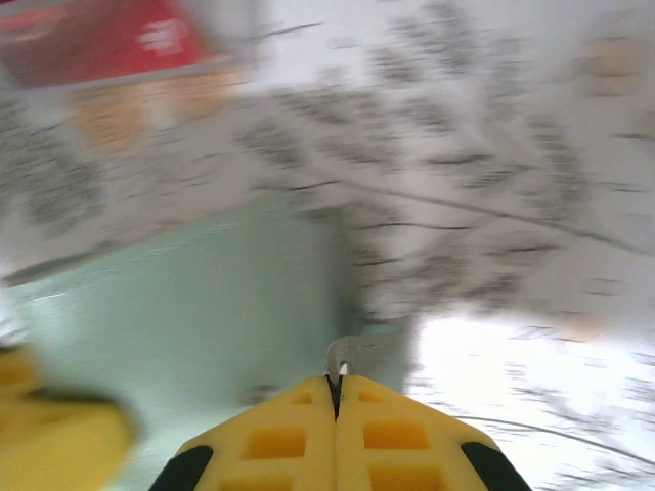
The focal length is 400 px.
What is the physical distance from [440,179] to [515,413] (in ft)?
0.243

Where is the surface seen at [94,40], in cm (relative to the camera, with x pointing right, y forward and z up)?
(-8.1, 13.5, 7.0)

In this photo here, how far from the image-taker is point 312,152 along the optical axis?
12.5cm

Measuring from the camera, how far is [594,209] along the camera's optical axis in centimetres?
10.2

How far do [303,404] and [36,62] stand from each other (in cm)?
16.5

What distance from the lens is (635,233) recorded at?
0.100 meters

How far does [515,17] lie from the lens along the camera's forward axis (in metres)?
0.100

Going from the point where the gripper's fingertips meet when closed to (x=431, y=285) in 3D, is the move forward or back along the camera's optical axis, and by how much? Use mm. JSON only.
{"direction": "forward", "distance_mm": 27}

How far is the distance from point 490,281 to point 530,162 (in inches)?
1.36

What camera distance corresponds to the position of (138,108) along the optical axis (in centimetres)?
14.3

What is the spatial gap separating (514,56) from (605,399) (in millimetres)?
97

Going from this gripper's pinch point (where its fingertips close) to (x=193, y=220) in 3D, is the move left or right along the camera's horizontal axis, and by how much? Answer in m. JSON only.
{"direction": "left", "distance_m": 0.051}

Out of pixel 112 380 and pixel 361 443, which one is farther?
pixel 112 380

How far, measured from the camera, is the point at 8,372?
102 millimetres

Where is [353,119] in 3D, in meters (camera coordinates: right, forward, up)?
(0.007, 0.118, 0.037)

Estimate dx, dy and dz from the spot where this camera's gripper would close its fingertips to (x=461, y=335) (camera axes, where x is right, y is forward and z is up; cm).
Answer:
(3.8, 2.7, 0.8)

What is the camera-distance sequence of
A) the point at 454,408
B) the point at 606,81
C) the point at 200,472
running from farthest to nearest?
the point at 454,408
the point at 606,81
the point at 200,472

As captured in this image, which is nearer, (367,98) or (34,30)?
(367,98)

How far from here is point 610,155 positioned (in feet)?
0.325

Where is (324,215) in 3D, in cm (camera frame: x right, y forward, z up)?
(-0.2, 12.7, 0.9)

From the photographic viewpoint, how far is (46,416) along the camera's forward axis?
0.090 metres

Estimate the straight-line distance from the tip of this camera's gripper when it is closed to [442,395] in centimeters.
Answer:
4.9

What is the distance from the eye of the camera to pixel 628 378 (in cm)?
10.7

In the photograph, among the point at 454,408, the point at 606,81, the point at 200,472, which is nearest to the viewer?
the point at 200,472

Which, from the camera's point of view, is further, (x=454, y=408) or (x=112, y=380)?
(x=454, y=408)

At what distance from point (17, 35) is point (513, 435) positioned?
0.732 ft

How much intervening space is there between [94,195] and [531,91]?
0.158m
